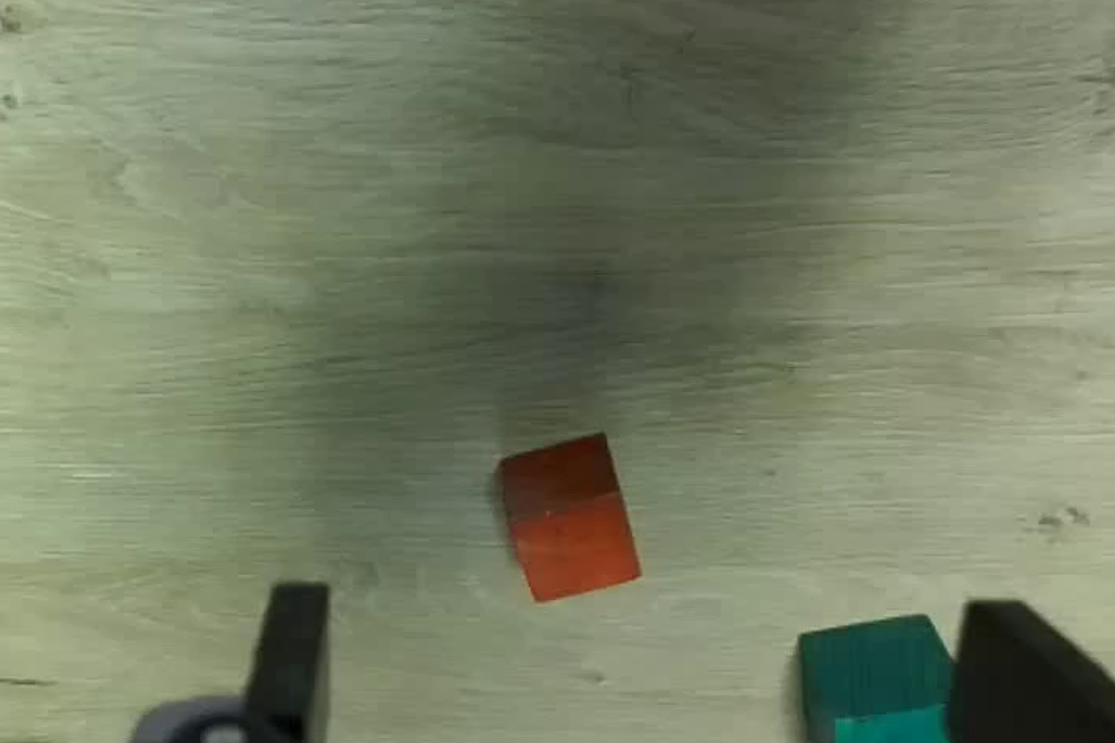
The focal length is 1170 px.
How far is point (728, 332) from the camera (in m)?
0.39
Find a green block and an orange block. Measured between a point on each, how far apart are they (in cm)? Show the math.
Green block: at (885, 713), depth ≈ 43.3 cm
Orange block: at (571, 521), depth ≈ 41.4 cm
Offset across the image ≈ 13.9 cm
Depth offset = 43.3 - 41.4 = 1.9 cm
Straight-line distance = sqrt(offset across the image^2 + depth offset^2) = sqrt(13.9^2 + 1.9^2) = 14.0 cm
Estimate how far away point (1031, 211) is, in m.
0.37
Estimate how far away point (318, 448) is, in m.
0.42
